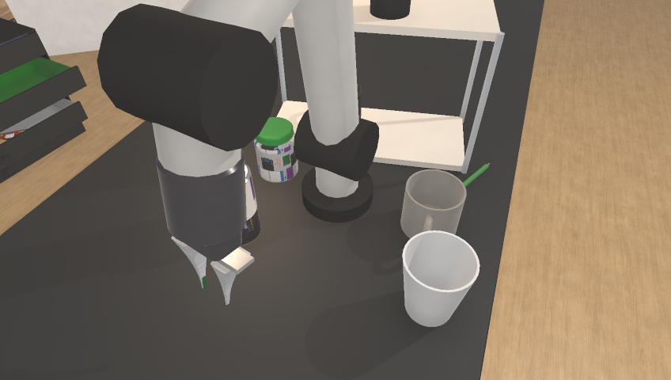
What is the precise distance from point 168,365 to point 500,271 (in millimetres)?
1190

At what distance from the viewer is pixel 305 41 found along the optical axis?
0.481 meters

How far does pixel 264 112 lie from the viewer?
348 millimetres

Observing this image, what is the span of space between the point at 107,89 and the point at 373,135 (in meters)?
0.383

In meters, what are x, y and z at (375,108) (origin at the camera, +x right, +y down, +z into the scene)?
(0.084, -0.170, 0.897)

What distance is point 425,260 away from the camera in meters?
0.564

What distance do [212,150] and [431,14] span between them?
452 millimetres

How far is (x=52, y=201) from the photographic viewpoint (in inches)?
28.49

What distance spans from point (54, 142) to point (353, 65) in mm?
1869

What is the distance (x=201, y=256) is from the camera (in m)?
0.459

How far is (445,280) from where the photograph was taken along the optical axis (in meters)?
0.574

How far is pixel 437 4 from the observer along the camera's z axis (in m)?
0.671

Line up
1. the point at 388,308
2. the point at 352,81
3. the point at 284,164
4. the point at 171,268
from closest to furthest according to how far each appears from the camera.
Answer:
the point at 352,81, the point at 388,308, the point at 171,268, the point at 284,164

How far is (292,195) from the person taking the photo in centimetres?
73.0

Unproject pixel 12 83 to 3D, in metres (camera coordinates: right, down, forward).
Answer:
(-1.324, -0.436, 1.758)

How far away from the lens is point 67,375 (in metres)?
0.512

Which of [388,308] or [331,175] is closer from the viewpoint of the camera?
[388,308]

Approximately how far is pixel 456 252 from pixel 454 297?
70mm

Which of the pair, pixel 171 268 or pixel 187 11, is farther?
pixel 171 268

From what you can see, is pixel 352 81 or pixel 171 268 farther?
pixel 171 268

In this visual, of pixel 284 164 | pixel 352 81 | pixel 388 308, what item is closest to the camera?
pixel 352 81

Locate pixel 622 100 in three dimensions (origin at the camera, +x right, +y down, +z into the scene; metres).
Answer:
(1.462, -0.458, 2.188)

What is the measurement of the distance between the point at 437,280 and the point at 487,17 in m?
0.389
